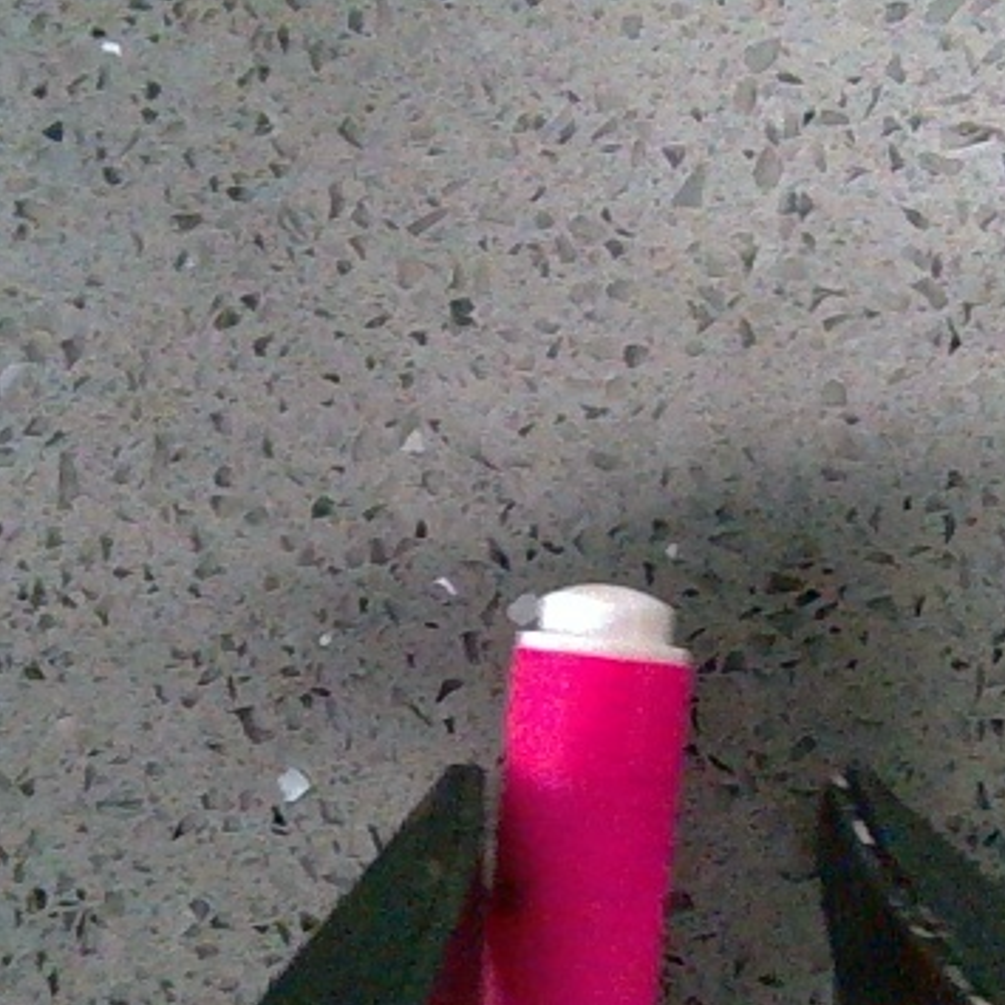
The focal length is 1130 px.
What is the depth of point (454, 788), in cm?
9.6
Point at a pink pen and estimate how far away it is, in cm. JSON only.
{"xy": [598, 706], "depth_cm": 8.8}
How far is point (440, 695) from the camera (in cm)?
10.7
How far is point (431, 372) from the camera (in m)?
0.11
